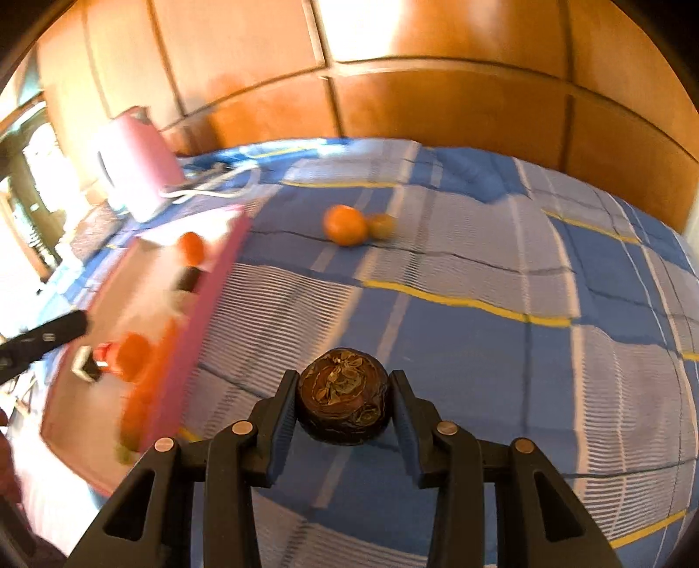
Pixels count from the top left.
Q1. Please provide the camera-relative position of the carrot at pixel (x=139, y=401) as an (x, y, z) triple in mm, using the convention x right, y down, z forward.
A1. (-132, 62, 129)

